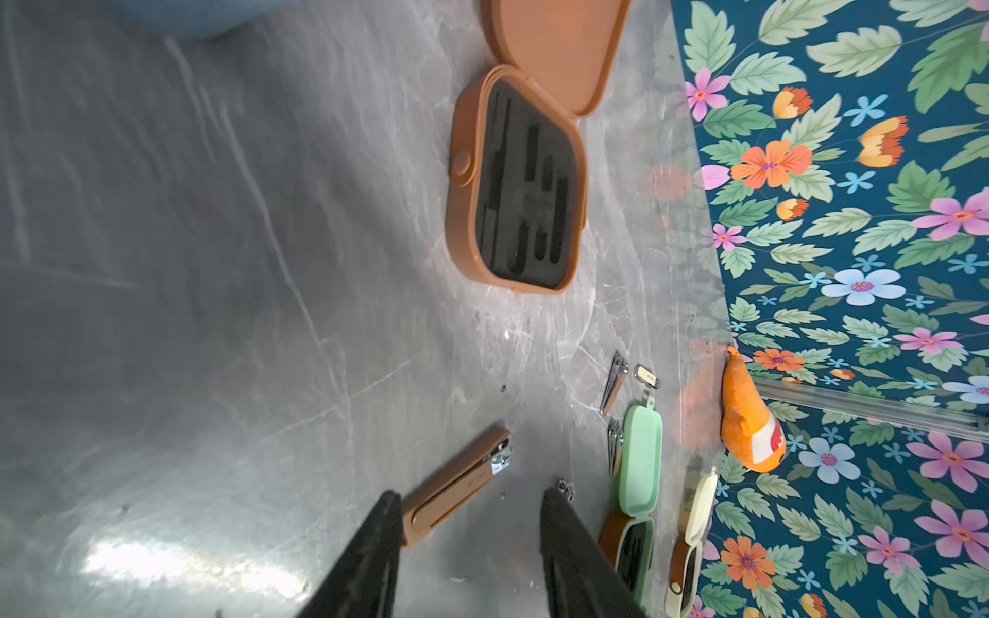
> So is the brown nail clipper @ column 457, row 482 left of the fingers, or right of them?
left
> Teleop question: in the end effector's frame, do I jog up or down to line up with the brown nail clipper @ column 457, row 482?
down
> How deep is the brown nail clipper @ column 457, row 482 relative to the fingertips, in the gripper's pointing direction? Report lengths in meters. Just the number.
0.067
